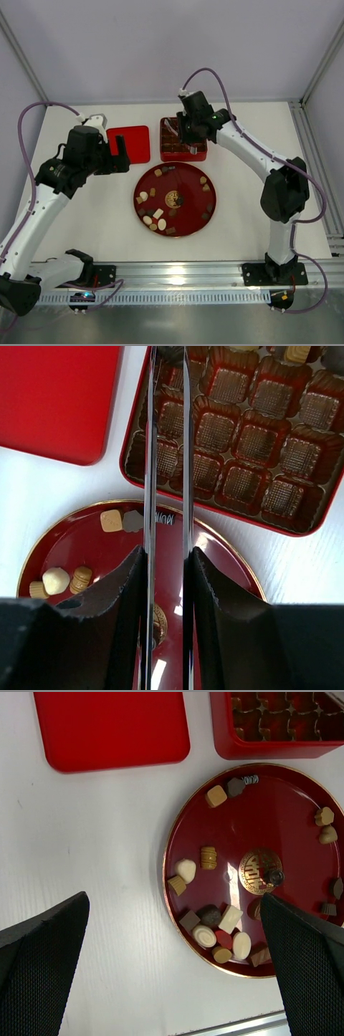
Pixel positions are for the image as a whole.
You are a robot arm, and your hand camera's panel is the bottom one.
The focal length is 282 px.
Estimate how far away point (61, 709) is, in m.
0.349
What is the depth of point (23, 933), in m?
0.090
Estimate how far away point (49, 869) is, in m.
0.354
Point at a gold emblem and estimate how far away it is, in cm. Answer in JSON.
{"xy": [260, 870], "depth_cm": 41.4}
